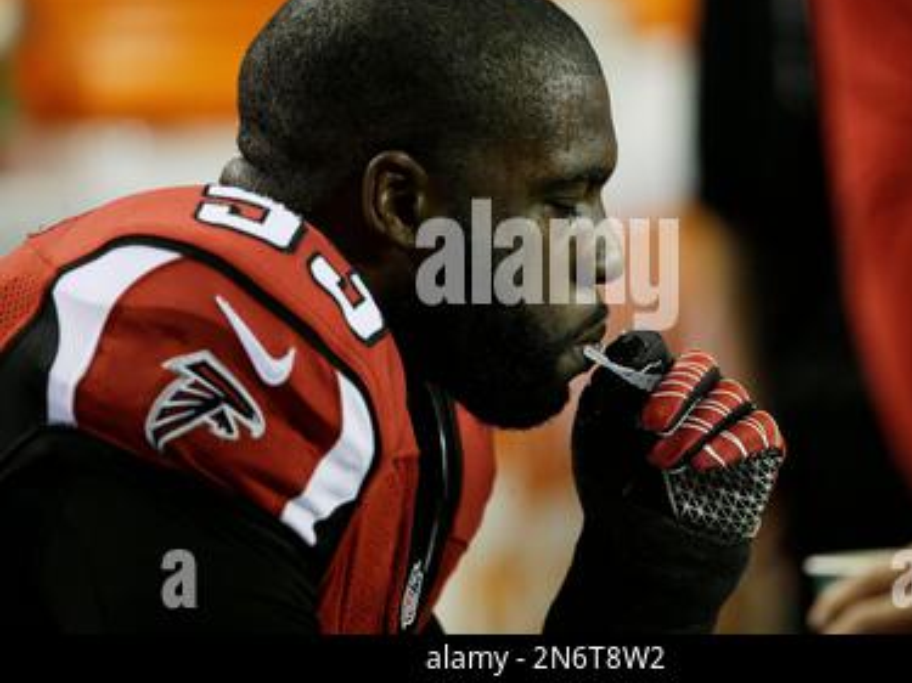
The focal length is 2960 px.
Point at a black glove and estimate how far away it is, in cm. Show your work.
Position in the image: (665, 494)
Edges: (635, 630), (691, 351)
Size in the image = √((691 - 635)² + (630 - 351)²) = 285 px
Real size ≈ 15.5 cm
Depth = focal length · real size / size in the image = 2960 · 15.5 / 285 = 161.0 cm
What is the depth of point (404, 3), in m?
1.491
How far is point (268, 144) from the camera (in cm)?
153.0
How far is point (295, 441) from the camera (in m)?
1.509
